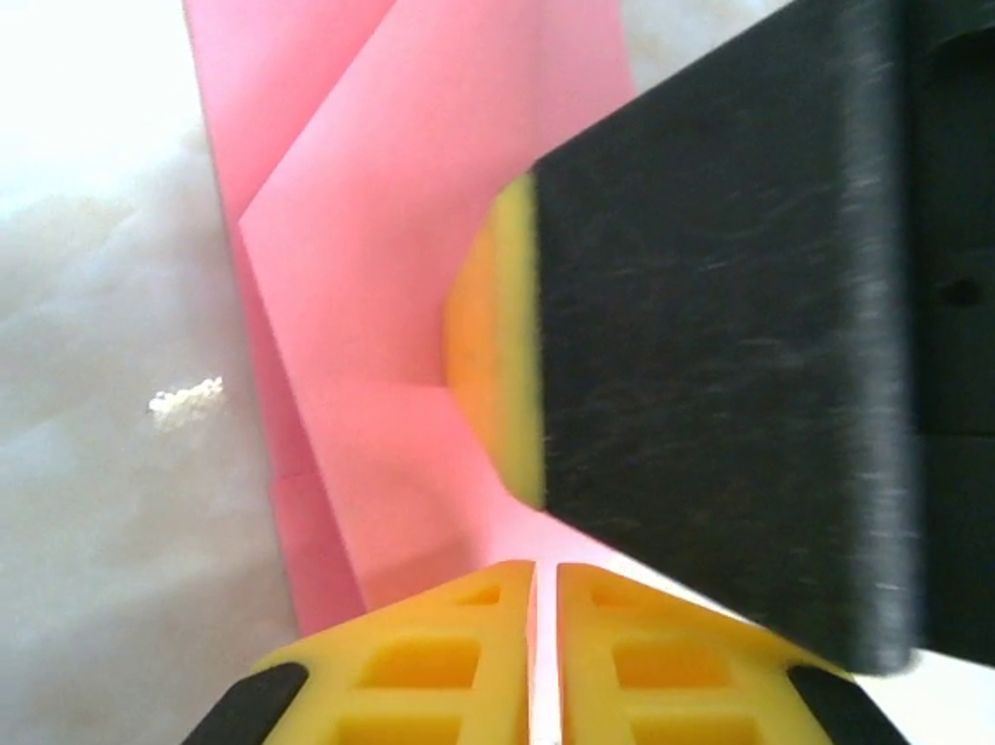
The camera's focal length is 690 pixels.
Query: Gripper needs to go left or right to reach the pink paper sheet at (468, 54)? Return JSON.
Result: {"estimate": "left"}
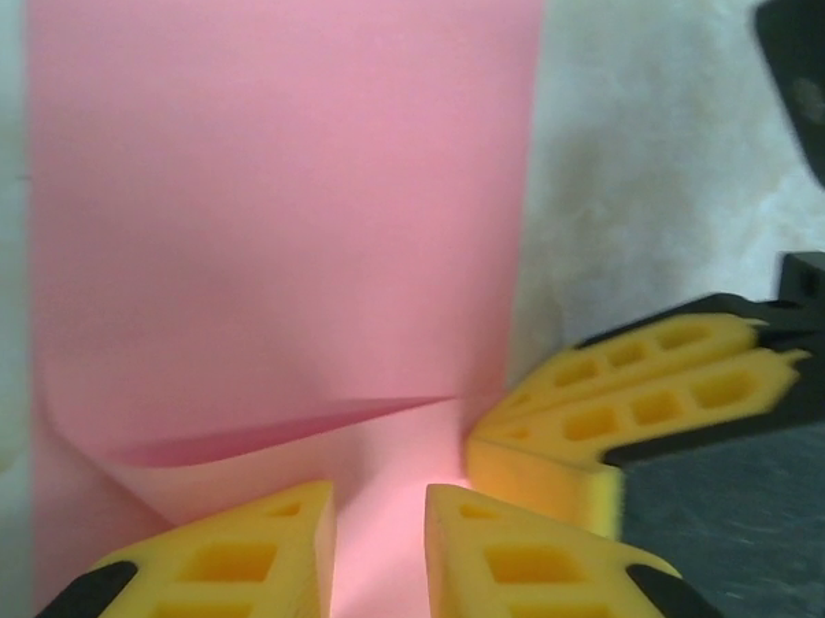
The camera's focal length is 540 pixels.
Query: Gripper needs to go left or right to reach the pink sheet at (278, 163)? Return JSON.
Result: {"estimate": "left"}
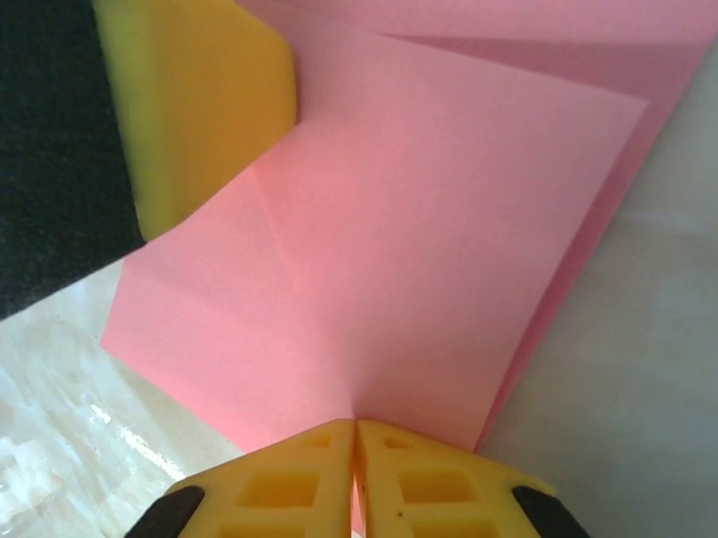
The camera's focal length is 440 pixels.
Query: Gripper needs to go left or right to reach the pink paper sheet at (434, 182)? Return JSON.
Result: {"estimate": "right"}
